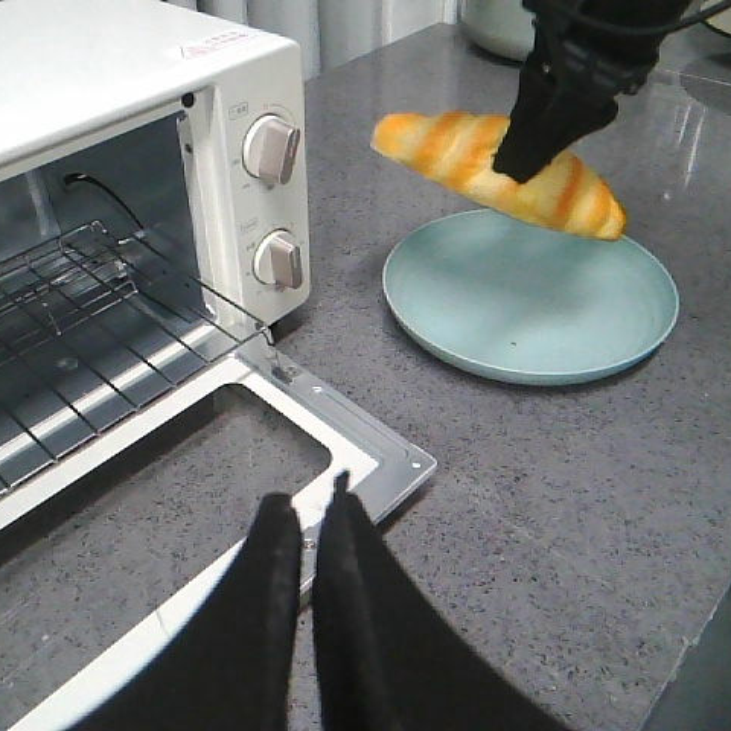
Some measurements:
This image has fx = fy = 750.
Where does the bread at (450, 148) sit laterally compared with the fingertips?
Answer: 8.7 centimeters to the right
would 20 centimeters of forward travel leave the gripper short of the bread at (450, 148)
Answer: yes
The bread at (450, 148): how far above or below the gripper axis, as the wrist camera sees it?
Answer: 2.0 centimeters up
